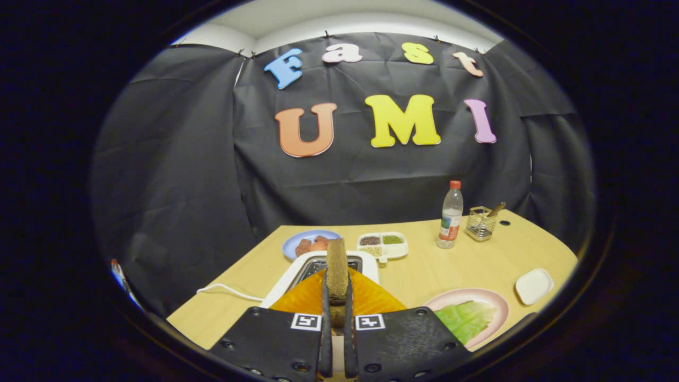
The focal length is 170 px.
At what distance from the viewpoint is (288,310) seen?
7.1 centimetres

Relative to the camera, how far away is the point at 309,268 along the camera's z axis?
23.2cm

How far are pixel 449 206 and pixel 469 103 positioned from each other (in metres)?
0.800

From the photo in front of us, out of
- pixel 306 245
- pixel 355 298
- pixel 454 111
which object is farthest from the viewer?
pixel 454 111

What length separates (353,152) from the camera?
79.6 centimetres

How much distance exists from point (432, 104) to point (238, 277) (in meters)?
1.192

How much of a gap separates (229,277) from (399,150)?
0.916 meters

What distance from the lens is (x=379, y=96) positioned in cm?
72.8

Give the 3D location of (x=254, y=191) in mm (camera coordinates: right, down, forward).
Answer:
(-474, -12, 812)

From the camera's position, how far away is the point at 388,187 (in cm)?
81.0

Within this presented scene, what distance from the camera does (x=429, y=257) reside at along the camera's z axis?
1.409 feet

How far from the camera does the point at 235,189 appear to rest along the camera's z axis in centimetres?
74.1

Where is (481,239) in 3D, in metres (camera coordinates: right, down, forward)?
(0.468, 0.180, 0.421)

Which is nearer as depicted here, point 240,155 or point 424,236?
point 424,236

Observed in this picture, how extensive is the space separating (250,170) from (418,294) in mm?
916

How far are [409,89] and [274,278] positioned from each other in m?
1.097

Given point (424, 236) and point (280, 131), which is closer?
point (424, 236)

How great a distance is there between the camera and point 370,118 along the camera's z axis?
761mm

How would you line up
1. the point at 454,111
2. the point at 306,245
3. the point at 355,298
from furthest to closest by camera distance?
the point at 454,111 → the point at 306,245 → the point at 355,298

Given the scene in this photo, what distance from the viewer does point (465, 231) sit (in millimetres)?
511

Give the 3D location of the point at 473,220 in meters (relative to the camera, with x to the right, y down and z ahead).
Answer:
(0.461, 0.112, 0.475)

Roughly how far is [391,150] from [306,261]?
711 mm

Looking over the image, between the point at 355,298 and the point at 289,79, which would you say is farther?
the point at 289,79
